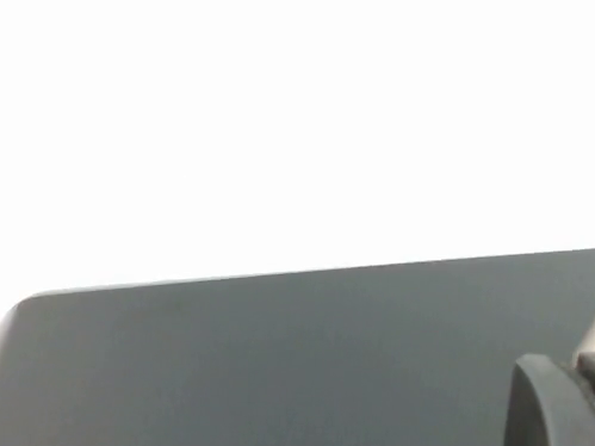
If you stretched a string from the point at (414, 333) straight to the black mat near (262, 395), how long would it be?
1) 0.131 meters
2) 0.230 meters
1)
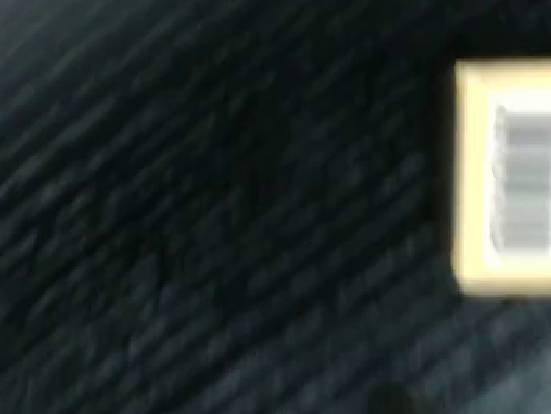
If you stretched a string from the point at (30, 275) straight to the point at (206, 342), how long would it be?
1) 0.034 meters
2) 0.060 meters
1)
